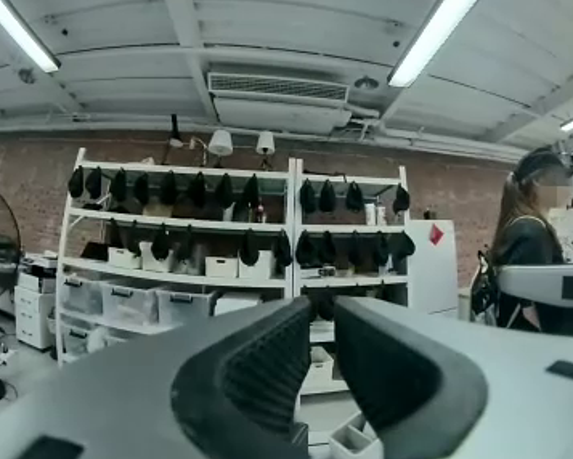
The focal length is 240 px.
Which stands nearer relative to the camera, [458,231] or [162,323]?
[162,323]

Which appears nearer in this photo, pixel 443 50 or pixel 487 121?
pixel 443 50

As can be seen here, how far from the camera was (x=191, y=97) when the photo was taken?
2.617 metres

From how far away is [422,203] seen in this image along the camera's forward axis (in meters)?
2.809

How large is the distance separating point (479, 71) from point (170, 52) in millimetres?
2978

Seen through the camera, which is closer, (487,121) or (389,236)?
(389,236)

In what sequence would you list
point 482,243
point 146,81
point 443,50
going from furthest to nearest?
point 482,243 > point 146,81 > point 443,50

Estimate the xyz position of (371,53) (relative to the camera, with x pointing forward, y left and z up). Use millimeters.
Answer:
(1721, -748, 1575)

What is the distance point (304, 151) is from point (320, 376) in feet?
7.673

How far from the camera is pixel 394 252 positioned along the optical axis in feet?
6.561

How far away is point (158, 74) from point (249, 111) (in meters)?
1.145

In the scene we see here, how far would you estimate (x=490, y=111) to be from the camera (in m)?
2.234

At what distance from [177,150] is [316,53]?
6.091ft

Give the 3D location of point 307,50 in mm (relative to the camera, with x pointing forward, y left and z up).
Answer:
(1794, -151, 1600)

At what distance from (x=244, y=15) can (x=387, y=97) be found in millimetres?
1762

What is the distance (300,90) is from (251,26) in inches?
28.78

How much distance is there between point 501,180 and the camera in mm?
2852

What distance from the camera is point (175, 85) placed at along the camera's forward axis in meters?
2.404

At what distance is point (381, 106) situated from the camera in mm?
2511

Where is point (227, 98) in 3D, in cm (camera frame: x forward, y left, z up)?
(216.1, 62.4, 126.8)

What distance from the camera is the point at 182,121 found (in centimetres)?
262.9

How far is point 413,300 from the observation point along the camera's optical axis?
2027mm

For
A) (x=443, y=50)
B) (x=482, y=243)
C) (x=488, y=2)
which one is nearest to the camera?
(x=488, y=2)
